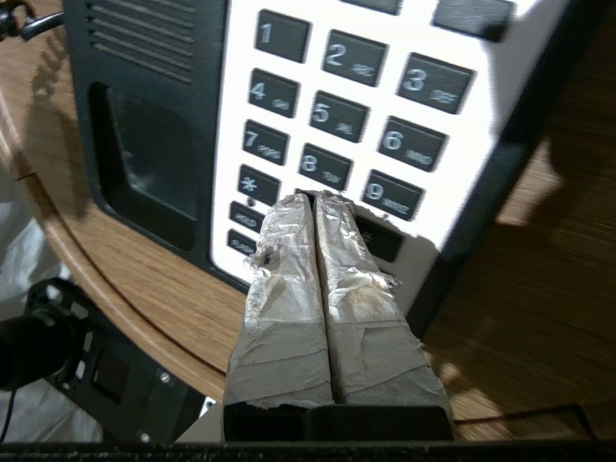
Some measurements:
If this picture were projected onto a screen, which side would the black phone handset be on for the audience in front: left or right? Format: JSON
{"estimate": "left"}
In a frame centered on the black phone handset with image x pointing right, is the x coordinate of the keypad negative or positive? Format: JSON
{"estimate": "positive"}
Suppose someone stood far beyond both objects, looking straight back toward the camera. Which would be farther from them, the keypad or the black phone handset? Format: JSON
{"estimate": "the keypad"}
